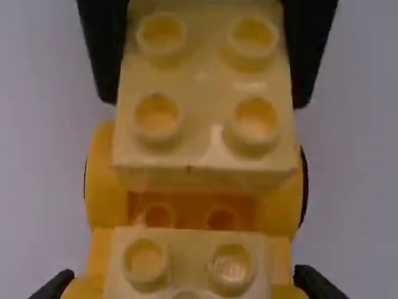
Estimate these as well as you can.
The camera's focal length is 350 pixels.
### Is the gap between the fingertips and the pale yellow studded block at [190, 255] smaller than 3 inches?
Yes

